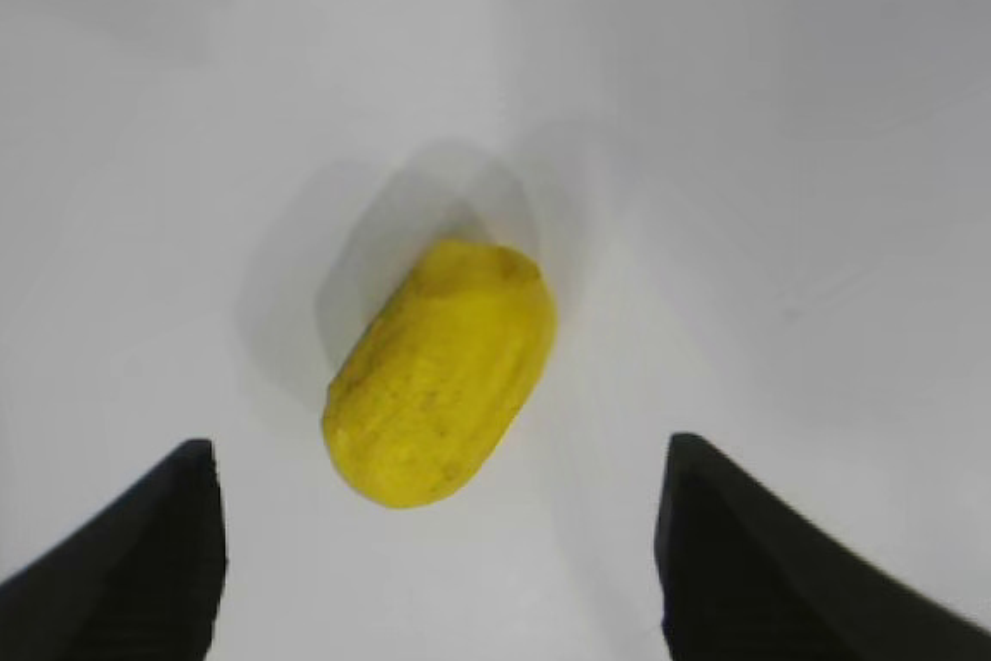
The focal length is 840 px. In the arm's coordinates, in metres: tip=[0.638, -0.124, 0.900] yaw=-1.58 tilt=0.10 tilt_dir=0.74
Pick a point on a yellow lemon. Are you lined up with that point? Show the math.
Yellow lemon: pixel (437, 376)
Spot straight below the gripper: (452, 317)
Error right in the image: about -0.003 m
Error up in the image: about -0.013 m
Image right, in the arm's axes = (cos(yaw), sin(yaw)) = (cos(-1.58), sin(-1.58)) = (-0.009, -1.000)
Image up, in the arm's axes = (-sin(yaw), cos(yaw)) = (1.000, -0.009)
Move = error right * image right + error up * image up = -0.003 * (-0.009, -1.000) + (-0.013) * (1.000, -0.009) = (-0.013, 0.003) m
Goal = tip + move = (0.638, -0.124) + (-0.013, 0.003) = (0.625, -0.121) m
Length of the move = sqrt((-0.013)^2 + 0.003^2) = 0.013 m
Lined up (within 0.02 m)? 0.013 < 0.02, so yes
